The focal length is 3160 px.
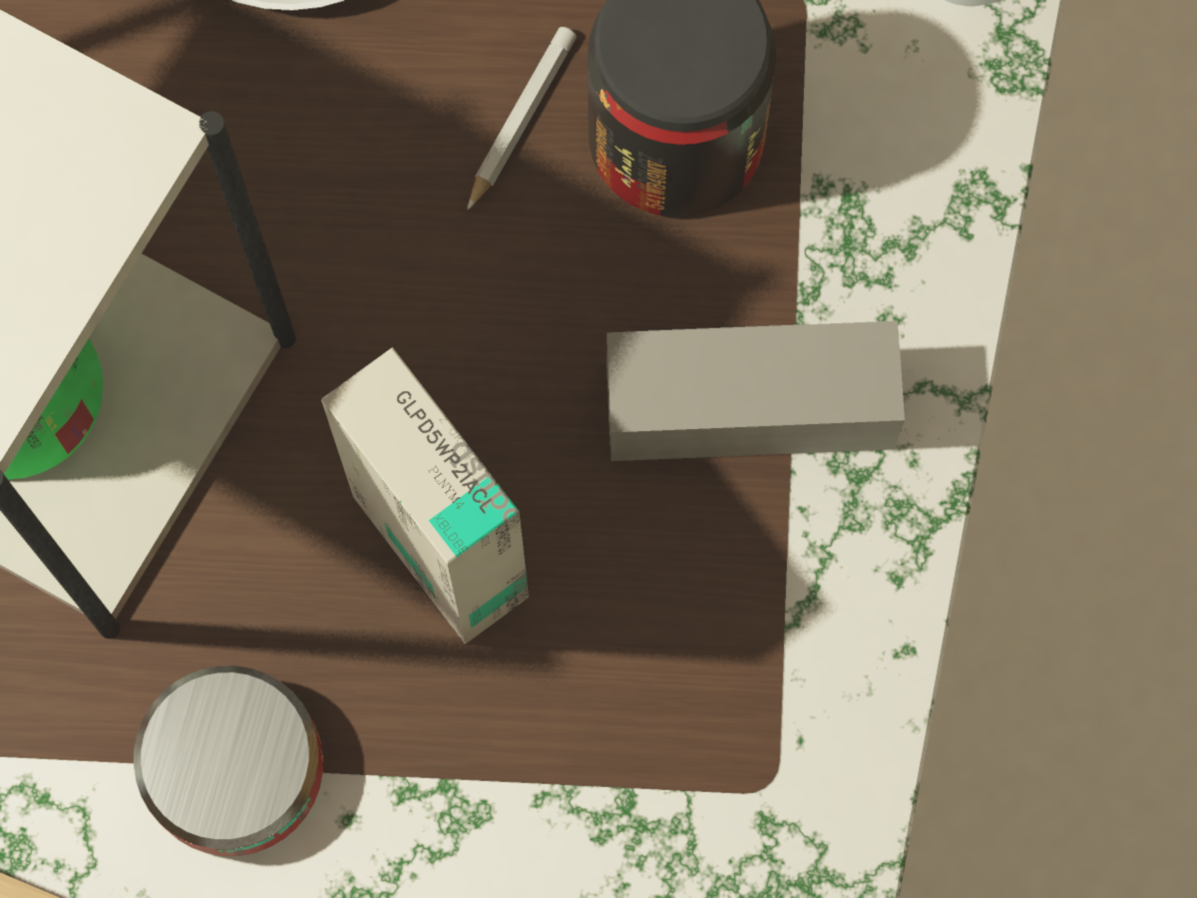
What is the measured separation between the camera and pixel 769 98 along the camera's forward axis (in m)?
1.466

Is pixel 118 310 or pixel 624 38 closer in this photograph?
pixel 624 38

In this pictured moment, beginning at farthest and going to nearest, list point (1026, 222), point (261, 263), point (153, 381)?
point (1026, 222), point (153, 381), point (261, 263)

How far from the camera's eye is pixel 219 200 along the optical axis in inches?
60.99

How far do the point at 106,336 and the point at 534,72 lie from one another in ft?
0.811

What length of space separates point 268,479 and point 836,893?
1.094 ft

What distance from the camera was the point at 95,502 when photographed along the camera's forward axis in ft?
4.915

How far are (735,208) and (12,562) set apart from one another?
1.274ft

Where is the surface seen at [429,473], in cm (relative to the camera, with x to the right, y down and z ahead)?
(-7.1, 1.0, 132.9)

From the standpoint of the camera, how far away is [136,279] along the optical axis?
5.004 ft

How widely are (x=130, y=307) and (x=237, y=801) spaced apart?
0.250 meters

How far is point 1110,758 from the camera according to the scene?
7.447 feet

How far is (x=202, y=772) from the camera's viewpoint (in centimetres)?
144.4

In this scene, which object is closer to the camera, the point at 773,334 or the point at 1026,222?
the point at 773,334

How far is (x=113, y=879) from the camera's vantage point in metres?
1.468

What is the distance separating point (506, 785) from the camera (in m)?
1.479

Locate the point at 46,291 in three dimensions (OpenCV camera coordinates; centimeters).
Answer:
(-21.4, -6.1, 122.2)

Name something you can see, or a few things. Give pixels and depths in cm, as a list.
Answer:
- jar (679,100): 142.3 cm
- box (429,495): 132.6 cm
